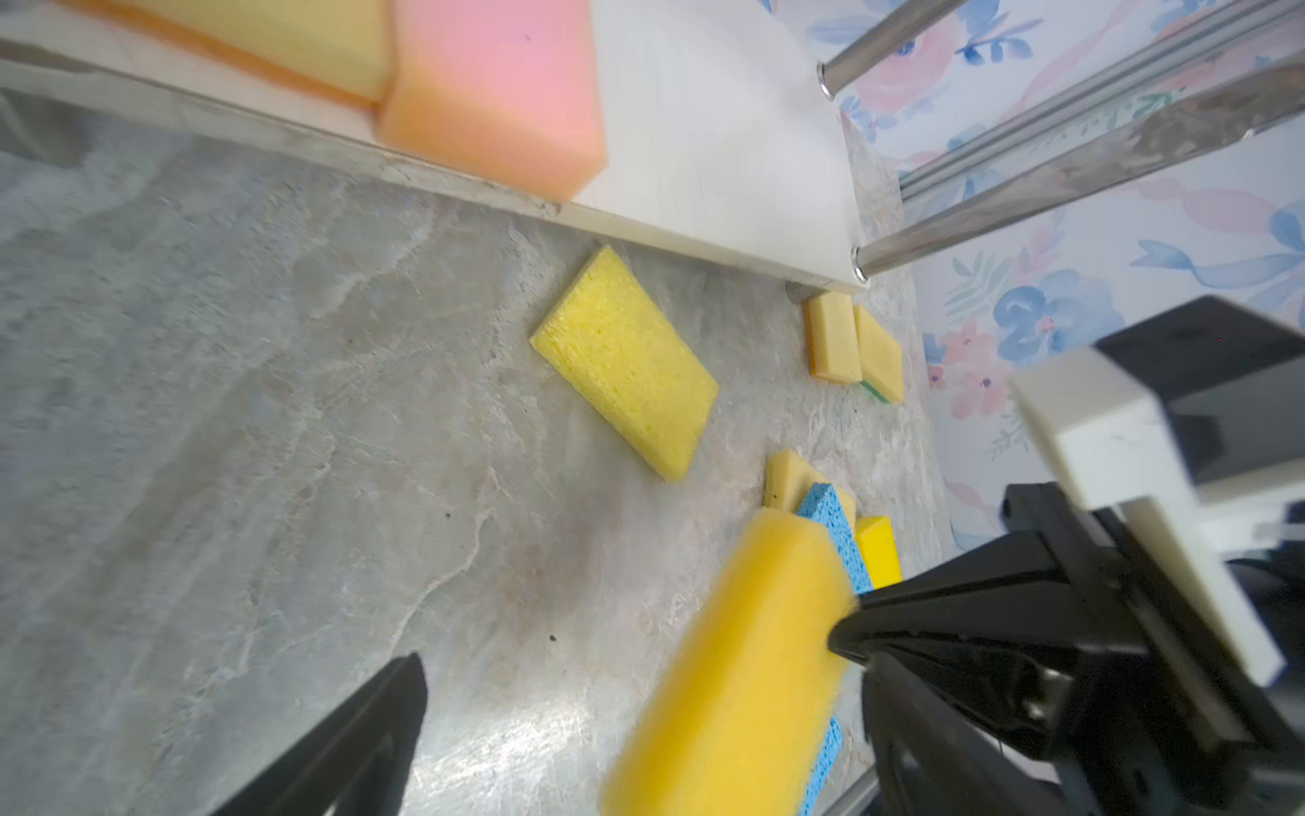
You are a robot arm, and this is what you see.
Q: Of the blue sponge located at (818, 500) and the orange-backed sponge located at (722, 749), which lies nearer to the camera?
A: Of the blue sponge located at (818, 500) and the orange-backed sponge located at (722, 749), the one in front from the camera's view is the orange-backed sponge.
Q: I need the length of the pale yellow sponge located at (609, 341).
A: Measured along its longest side, the pale yellow sponge located at (609, 341) is about 12.1 cm.
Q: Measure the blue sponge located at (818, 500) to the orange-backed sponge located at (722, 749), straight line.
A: A straight line from the blue sponge located at (818, 500) to the orange-backed sponge located at (722, 749) would be 23.9 cm long.
